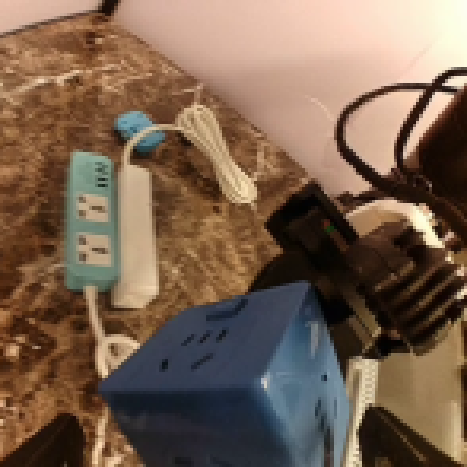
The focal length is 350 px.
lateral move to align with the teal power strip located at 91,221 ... Left 5 in
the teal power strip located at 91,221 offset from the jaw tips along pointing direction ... 10 in
